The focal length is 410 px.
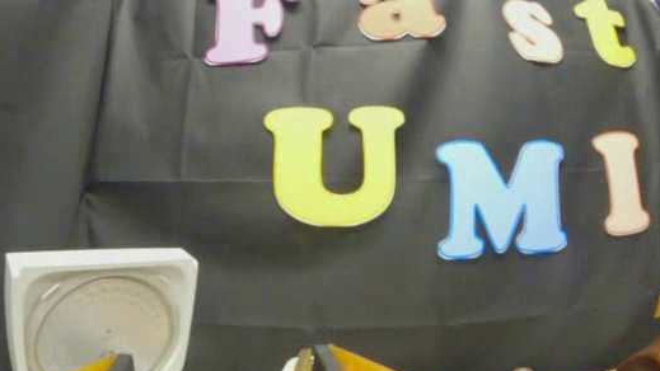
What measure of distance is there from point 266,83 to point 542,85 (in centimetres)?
79.0

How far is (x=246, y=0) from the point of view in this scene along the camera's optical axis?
3.820 feet

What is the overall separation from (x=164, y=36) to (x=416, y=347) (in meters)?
1.278

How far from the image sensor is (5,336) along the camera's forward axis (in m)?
0.681

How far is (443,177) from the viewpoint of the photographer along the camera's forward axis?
0.998 m

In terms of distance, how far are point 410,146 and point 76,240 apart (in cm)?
96.9

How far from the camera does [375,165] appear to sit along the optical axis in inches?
39.95

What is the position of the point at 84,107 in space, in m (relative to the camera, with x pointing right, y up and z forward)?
(-0.737, 0.277, 1.053)

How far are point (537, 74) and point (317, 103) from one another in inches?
25.49

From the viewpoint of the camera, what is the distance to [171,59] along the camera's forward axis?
3.756ft

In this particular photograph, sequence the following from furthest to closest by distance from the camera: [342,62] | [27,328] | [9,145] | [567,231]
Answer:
[342,62]
[567,231]
[9,145]
[27,328]

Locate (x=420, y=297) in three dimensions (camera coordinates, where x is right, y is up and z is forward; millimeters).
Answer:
(230, -304, 942)

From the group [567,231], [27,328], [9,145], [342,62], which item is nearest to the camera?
[27,328]

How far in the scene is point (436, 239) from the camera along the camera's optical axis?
96.8 cm

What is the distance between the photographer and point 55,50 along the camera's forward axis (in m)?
0.915

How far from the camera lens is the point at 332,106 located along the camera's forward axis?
3.470 ft

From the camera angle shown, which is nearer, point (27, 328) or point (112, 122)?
point (27, 328)

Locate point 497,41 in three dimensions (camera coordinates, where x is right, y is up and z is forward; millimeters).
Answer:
(513, 456, 1050)

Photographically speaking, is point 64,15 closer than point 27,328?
No

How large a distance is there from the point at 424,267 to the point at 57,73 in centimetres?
116.4

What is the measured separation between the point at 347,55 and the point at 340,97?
14.7 cm

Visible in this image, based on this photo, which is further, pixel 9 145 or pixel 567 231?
pixel 567 231

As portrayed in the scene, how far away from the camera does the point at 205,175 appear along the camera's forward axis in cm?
105.4
